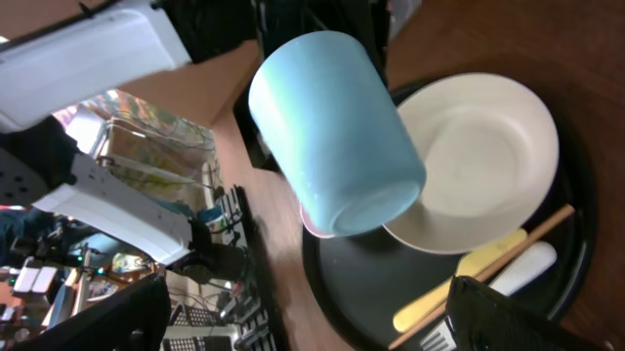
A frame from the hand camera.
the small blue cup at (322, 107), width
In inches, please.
2.5 inches
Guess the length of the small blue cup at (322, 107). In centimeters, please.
10.1 centimeters
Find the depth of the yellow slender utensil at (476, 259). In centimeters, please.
33.1 centimeters
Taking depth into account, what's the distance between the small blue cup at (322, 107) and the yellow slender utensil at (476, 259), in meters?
0.281 meters
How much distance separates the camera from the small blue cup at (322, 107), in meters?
0.141 meters
